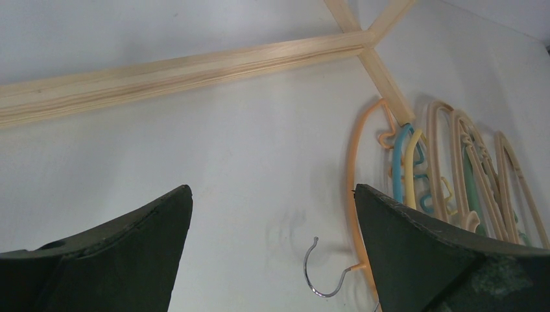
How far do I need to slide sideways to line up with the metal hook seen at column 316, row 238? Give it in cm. Probably 4.5 cm right.
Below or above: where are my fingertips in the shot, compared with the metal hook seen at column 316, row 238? In the shot, the fingertips are above the metal hook seen at column 316, row 238.
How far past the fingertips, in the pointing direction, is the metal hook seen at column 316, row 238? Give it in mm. 43 mm from the fingertips.
